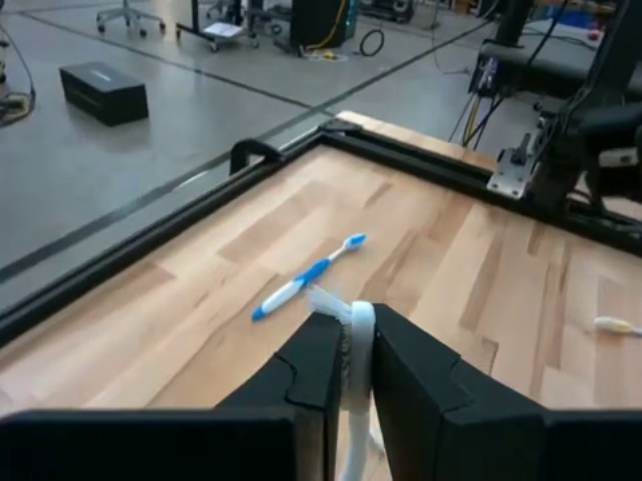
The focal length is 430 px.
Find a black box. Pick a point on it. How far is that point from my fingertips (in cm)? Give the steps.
Where the fingertips would meet: pixel (354, 320), depth ≈ 11.0 cm
Black box: pixel (100, 88), depth ≈ 244.4 cm
Ahead = object depth - fingertip depth = 244.4 - 11.0 = 233.4 cm
Right of the fingertips ≈ -122.1 cm
Down from the fingertips ≈ -90.4 cm
Distance = √(ahead² + right² + down²) = √(233.4² + (-122.1)² + (-90.4)²) = 278.5 cm
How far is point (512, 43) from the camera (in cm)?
88.5
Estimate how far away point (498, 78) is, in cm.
89.4
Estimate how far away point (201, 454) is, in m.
0.036
